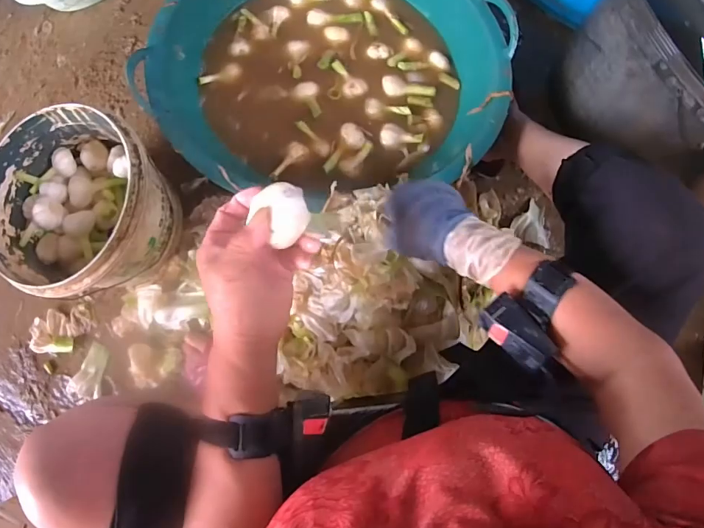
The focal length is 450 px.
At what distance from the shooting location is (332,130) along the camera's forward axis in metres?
0.66

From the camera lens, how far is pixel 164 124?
55.8cm

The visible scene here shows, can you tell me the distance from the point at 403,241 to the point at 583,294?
0.605 feet

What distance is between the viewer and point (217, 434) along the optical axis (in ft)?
1.03

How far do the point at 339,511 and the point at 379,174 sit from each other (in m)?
0.48

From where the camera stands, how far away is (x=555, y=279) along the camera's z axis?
35.1 cm

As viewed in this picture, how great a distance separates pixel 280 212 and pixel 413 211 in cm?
15.6

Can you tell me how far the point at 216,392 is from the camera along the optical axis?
32.0 centimetres

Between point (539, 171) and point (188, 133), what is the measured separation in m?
0.48

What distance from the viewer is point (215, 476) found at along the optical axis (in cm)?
30.5

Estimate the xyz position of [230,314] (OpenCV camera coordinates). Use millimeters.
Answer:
(-88, 36, 317)

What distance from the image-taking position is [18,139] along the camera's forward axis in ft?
1.59

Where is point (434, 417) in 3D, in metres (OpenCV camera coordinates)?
(0.077, 0.134, 0.383)

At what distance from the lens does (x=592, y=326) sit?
326mm

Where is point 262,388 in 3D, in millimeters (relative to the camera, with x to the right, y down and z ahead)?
(-68, 95, 332)

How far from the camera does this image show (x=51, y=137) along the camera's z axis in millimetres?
530

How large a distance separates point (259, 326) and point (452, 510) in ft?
0.63
